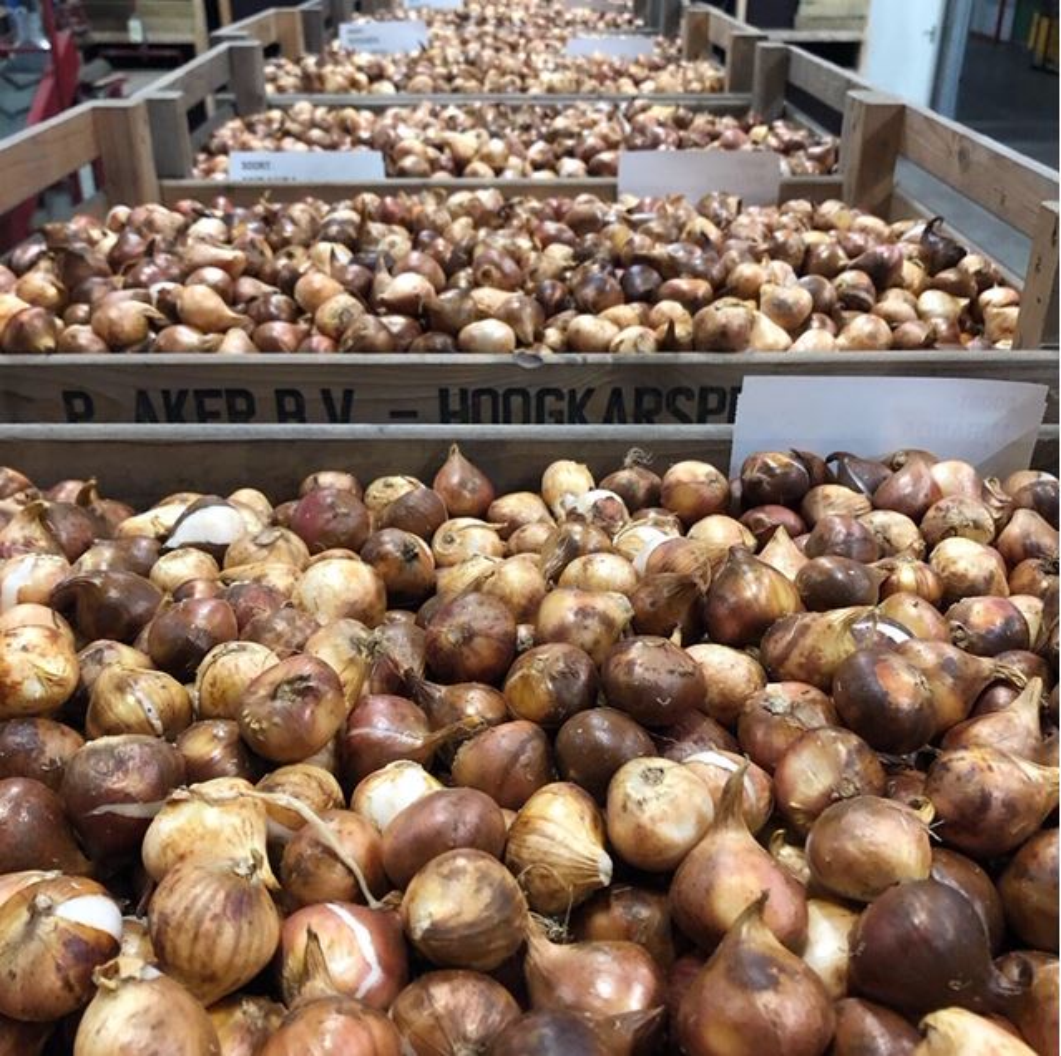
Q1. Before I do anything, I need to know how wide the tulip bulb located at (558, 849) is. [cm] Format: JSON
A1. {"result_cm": 3.2}

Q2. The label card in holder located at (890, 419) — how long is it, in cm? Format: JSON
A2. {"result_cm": 13.4}

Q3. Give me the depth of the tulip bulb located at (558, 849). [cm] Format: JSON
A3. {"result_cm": 54.4}

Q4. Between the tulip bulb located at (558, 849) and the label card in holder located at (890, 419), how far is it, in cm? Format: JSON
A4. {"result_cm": 28.9}

